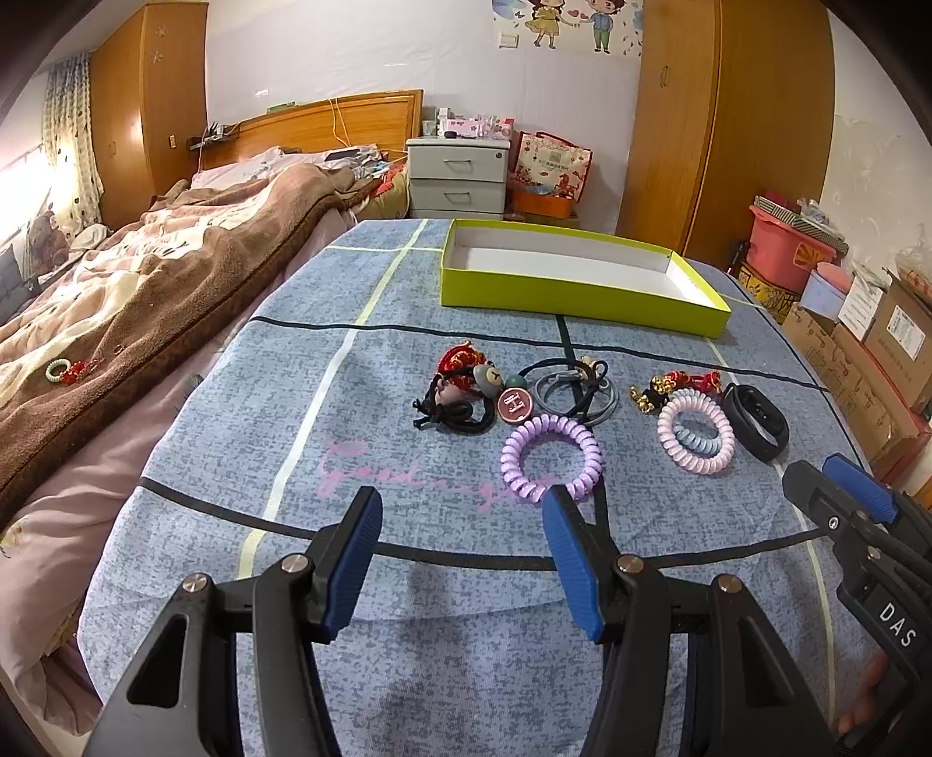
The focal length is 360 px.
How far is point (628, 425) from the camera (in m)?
0.194
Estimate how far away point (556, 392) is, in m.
0.216
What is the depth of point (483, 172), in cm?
115.5
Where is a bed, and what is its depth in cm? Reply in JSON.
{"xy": [408, 670], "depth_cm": 10.3}
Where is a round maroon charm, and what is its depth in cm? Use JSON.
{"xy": [516, 402], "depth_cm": 19.6}
